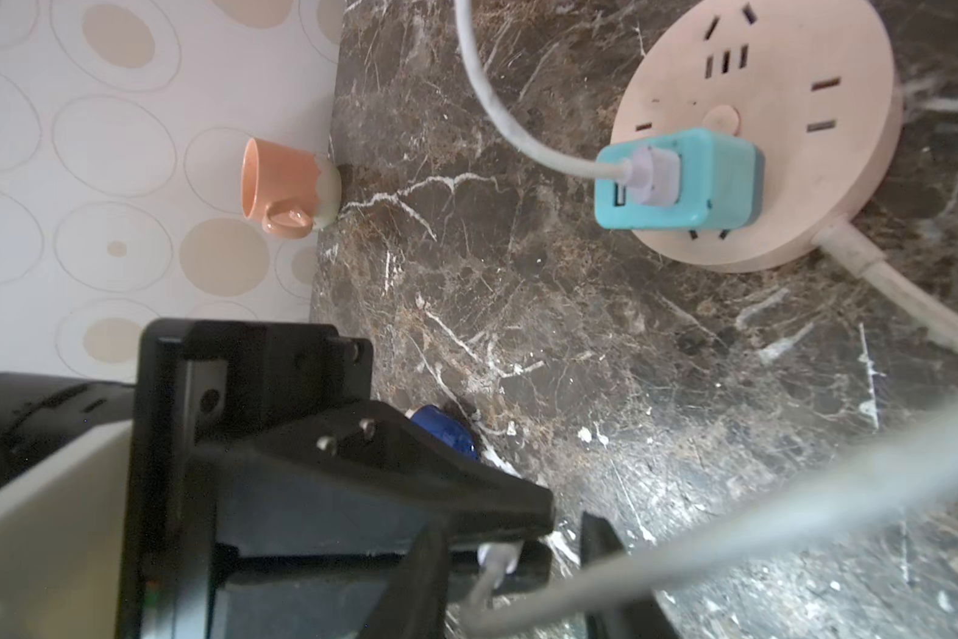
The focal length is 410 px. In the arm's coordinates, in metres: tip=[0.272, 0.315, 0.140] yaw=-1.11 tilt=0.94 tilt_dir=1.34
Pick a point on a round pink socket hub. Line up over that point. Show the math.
Round pink socket hub: pixel (769, 66)
Going straight down, the gripper lands at: (725, 449)
Offset right in the image ≈ 0.032 m
Offset up in the image ≈ 0.137 m
Image right, in the arm's axes = (cos(yaw), sin(yaw)) = (cos(-1.11), sin(-1.11)) = (0.445, -0.896)
Image up, in the arm's axes = (-sin(yaw), cos(yaw)) = (0.896, 0.445)
Move = offset right × image right + offset up × image up = 0.032 × (0.445, -0.896) + 0.137 × (0.896, 0.445) = (0.137, 0.032) m
New position = tip + move = (0.272, 0.315) + (0.137, 0.032) = (0.409, 0.347) m
Length of the move = √(0.137² + 0.032²) = 0.141 m
Lined up already (within 0.02 m)? 0.141 ≥ 0.02, so no
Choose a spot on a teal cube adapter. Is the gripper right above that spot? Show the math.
Teal cube adapter: pixel (721, 163)
Going straight down, the gripper lands at: (725, 449)
Offset right in the image ≈ 0.029 m
Offset up in the image ≈ 0.092 m
Image right, in the arm's axes = (cos(yaw), sin(yaw)) = (cos(-1.11), sin(-1.11)) = (0.445, -0.896)
Image up, in the arm's axes = (-sin(yaw), cos(yaw)) = (0.896, 0.445)
Move = offset right × image right + offset up × image up = 0.029 × (0.445, -0.896) + 0.092 × (0.896, 0.445) = (0.095, 0.015) m
New position = tip + move = (0.272, 0.315) + (0.095, 0.015) = (0.367, 0.330) m
Length of the move = √(0.095² + 0.015²) = 0.096 m
Lined up (within 0.02 m)? 0.096 ≥ 0.02, so no
